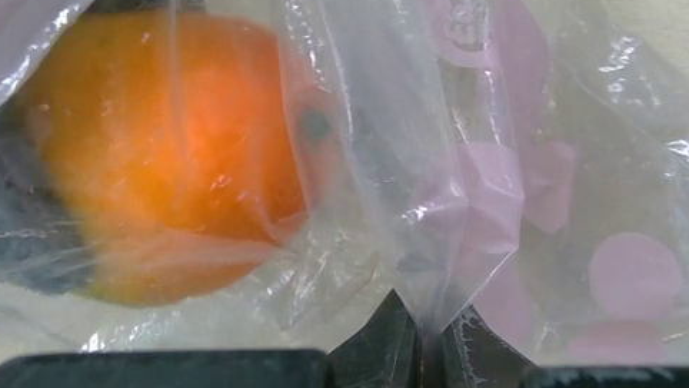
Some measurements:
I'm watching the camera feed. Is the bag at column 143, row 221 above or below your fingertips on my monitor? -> Above.
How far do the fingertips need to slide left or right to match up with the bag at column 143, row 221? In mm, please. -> Left by 49 mm.
